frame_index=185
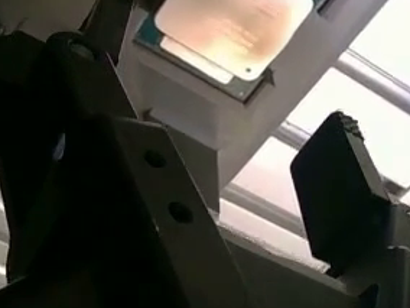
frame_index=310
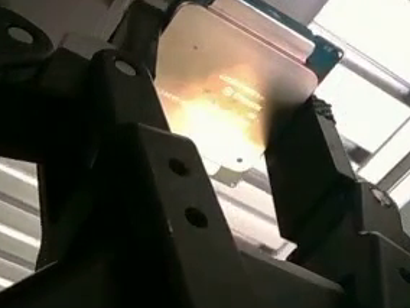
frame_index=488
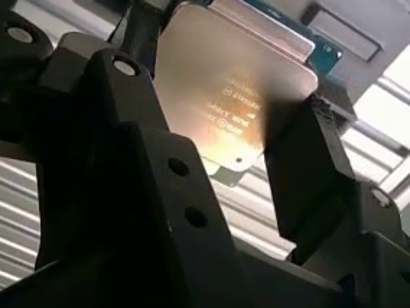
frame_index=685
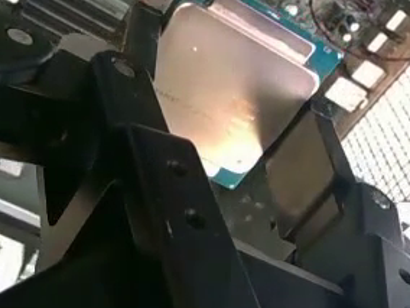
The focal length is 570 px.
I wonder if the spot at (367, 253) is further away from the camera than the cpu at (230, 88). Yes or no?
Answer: No.
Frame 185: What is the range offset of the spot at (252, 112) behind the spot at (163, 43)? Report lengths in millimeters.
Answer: ~30 millimeters.
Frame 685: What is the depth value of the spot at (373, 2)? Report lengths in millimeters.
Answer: ~351 millimeters.
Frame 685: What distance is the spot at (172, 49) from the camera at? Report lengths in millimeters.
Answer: ~133 millimeters.
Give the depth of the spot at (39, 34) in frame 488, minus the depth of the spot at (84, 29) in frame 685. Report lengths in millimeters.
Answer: -254 millimeters.
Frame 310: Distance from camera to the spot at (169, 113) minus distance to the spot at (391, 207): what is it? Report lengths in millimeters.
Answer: ~22 millimeters.
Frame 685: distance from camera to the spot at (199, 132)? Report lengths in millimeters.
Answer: ~150 millimeters.
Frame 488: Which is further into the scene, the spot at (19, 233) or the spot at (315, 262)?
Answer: The spot at (19, 233).
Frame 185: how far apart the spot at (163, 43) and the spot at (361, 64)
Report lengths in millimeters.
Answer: ~81 millimeters.
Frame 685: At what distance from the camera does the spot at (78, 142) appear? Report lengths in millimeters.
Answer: ~101 millimeters.
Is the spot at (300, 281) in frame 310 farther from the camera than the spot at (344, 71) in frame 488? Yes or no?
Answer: No.
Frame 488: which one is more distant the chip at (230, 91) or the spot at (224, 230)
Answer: The chip at (230, 91).
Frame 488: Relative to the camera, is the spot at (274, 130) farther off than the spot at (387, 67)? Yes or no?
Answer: No.
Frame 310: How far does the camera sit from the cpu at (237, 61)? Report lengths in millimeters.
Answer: ~137 millimeters.
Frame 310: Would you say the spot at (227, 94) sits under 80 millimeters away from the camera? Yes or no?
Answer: No.
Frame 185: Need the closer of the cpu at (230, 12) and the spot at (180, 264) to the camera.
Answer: The spot at (180, 264).
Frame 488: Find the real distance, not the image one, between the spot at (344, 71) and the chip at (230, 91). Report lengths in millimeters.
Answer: ~288 millimeters.
